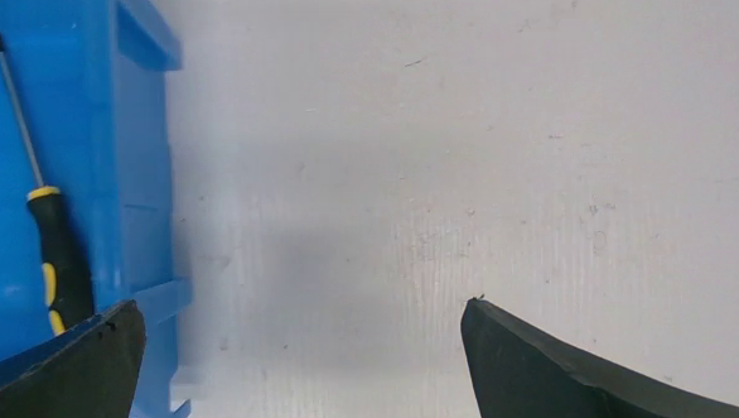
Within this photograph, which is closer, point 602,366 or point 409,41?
point 602,366

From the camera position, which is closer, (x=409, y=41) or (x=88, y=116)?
(x=88, y=116)

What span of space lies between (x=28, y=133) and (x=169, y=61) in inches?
3.82

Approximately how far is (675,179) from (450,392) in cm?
18.1

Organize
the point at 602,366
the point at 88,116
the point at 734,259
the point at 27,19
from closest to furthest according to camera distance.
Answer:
1. the point at 602,366
2. the point at 88,116
3. the point at 27,19
4. the point at 734,259

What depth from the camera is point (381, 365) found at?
315 mm

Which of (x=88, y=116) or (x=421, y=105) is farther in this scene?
(x=421, y=105)

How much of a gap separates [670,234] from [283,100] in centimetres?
24.0

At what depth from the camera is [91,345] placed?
106 mm

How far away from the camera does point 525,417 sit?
110mm

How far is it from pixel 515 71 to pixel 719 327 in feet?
0.63

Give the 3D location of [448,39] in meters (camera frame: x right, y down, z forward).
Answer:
(0.045, -0.098, 0.332)

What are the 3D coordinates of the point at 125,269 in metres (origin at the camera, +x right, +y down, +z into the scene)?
(-0.099, 0.024, 0.210)

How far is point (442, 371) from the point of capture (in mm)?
318

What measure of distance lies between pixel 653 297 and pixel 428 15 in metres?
0.21

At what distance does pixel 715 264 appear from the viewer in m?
0.34

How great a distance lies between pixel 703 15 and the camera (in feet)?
1.14

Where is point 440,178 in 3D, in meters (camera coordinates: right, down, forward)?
(0.040, -0.017, 0.326)

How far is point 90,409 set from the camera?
104 mm

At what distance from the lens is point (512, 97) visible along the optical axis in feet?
1.09

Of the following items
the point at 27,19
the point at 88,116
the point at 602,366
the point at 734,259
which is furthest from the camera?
the point at 734,259

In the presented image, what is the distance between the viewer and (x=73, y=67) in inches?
12.22

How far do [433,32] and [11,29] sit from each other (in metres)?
0.25
